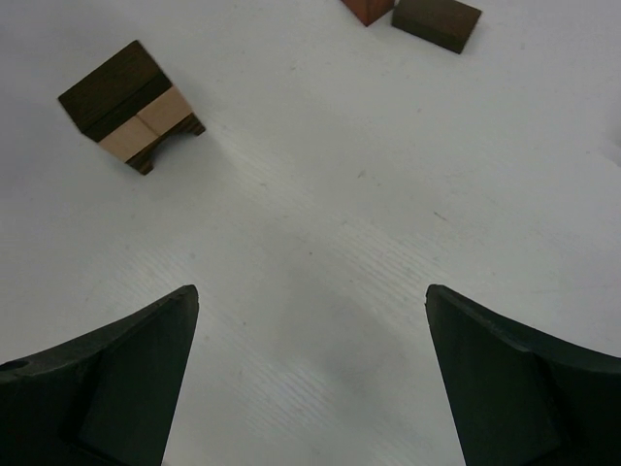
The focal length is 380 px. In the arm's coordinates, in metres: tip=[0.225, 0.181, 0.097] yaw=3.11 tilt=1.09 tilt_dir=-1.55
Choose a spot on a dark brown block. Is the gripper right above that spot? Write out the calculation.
Dark brown block: pixel (444, 23)
Going straight down, the gripper lands at: (330, 299)
Offset right in the image ≈ 0.086 m
Offset up in the image ≈ 0.199 m
Image right, in the arm's axes = (cos(yaw), sin(yaw)) = (cos(3.11), sin(3.11)) = (-1.000, 0.032)
Image up, in the arm's axes = (-sin(yaw), cos(yaw)) = (-0.032, -1.000)
Move = offset right · image right + offset up · image up = 0.086 · (-1.000, 0.032) + 0.199 · (-0.032, -1.000) = (-0.092, -0.196) m
Target = tip + move = (0.225, 0.181) + (-0.092, -0.196) = (0.133, -0.015) m
Distance to move = √((-0.092)² + (-0.196)²) = 0.217 m
Lined up (within 0.02 m)? 0.217 ≥ 0.02, so no
